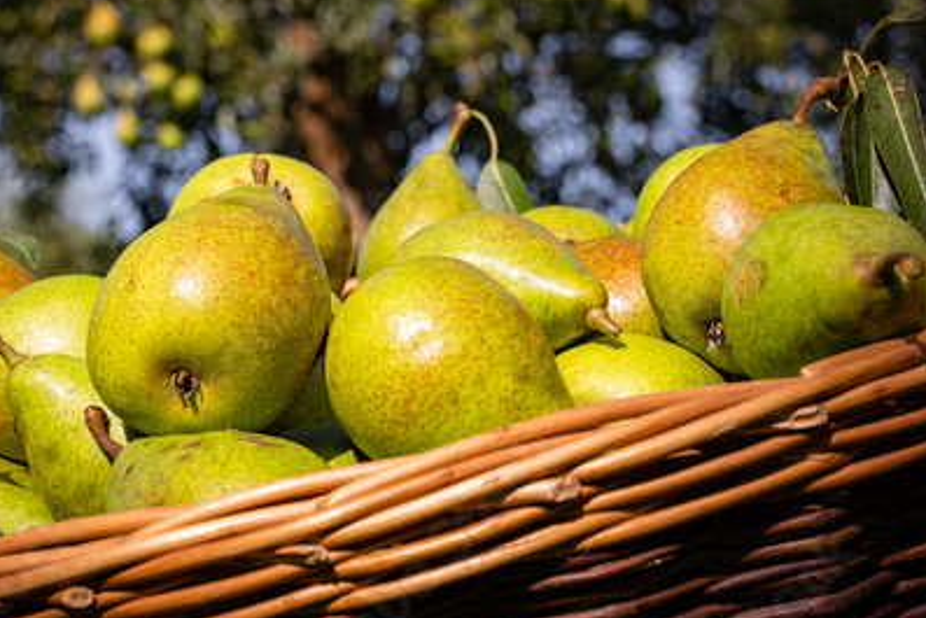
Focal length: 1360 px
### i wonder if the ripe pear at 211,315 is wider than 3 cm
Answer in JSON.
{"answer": true}

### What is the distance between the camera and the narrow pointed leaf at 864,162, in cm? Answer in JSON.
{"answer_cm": 40.5}

